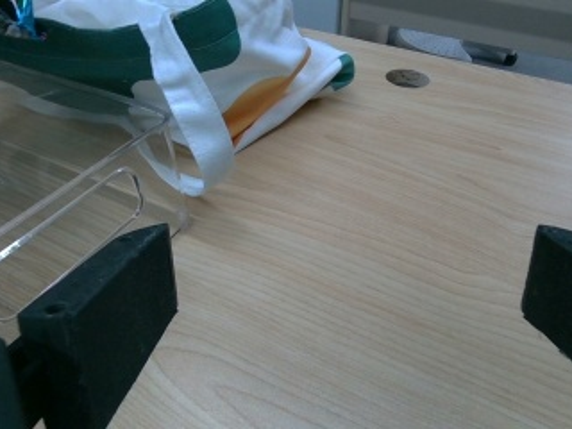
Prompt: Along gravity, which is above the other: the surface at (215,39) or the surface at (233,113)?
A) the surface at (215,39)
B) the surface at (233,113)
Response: A)

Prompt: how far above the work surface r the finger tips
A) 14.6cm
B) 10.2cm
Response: B)

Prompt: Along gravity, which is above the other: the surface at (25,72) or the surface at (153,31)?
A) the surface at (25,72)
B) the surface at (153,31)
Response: B)

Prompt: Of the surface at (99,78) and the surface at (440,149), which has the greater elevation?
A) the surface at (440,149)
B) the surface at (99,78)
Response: B)

